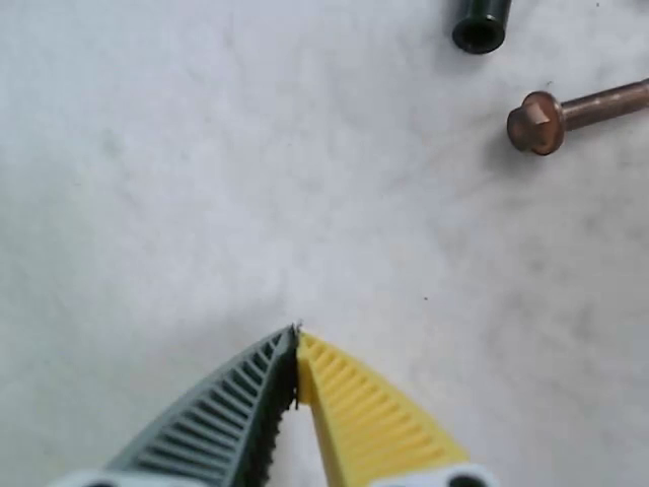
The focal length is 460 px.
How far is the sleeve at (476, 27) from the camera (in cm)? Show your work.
Actual span ≈ 1.7 cm
Endpoints: (454, 27), (505, 27)
Apparent span = 505 - 454 = 51 px
Distance = focal length * actual span / apparent span = 460 * 1.7 / 51 = 15.3 cm
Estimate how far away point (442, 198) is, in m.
0.156
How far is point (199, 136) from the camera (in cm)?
16.5
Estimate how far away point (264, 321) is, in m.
0.148
